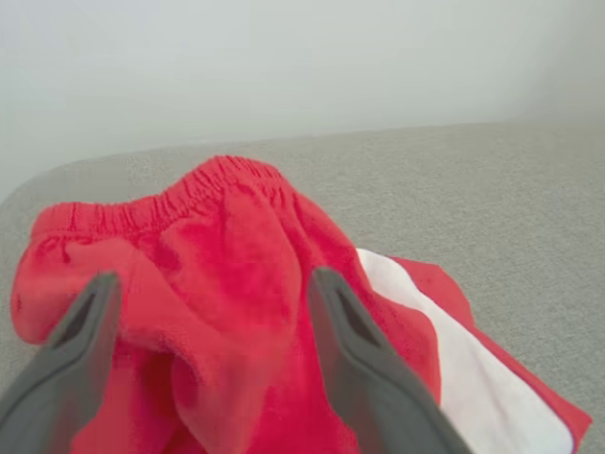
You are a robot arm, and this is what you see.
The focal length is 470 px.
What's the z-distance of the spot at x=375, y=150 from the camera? 46.5 cm
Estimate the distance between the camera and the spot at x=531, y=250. 34.9 cm
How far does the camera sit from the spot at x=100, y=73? 59.8 cm
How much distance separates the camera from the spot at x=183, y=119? 67.6 cm
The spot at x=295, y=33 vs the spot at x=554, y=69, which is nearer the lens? The spot at x=295, y=33
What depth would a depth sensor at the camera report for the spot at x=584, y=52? 84.8 cm
